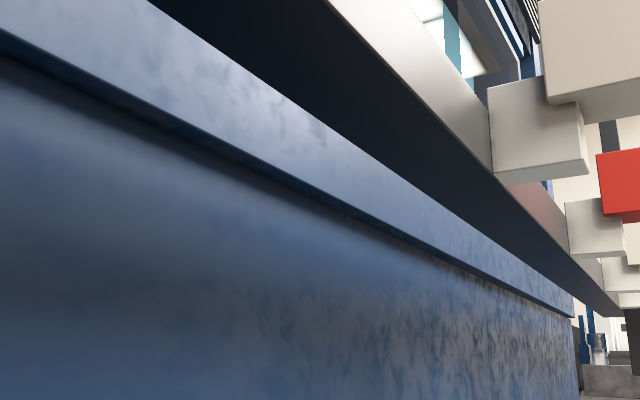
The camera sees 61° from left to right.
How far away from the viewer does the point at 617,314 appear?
5.293 feet

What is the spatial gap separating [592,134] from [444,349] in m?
3.633

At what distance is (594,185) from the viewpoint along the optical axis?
3799 mm

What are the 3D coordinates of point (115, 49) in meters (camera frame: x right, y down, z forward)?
(-0.122, -0.090, 0.328)

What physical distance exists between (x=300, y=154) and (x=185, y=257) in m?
0.155

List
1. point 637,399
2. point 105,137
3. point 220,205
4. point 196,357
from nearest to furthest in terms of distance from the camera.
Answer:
point 105,137
point 196,357
point 220,205
point 637,399

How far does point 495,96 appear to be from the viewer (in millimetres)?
472

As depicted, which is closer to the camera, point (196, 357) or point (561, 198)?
point (196, 357)

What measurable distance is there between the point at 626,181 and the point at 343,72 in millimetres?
609

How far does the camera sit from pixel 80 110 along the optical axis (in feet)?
1.067

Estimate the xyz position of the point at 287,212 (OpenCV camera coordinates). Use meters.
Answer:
(-0.029, 0.011, 0.494)

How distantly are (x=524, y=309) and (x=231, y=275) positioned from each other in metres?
1.007

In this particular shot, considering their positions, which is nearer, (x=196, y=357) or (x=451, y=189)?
(x=196, y=357)

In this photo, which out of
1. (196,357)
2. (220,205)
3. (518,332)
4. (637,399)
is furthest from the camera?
(637,399)

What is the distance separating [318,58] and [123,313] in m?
0.190

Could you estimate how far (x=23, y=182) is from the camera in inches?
11.40

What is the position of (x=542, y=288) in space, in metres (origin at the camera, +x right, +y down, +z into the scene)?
(0.553, 0.220, 1.362)

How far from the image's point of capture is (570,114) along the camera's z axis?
0.434 m

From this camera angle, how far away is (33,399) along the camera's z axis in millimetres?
279

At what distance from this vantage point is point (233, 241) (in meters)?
0.426

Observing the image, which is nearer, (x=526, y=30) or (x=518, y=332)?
(x=518, y=332)

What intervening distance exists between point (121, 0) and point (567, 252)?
0.666m

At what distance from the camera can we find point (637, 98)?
0.429 meters
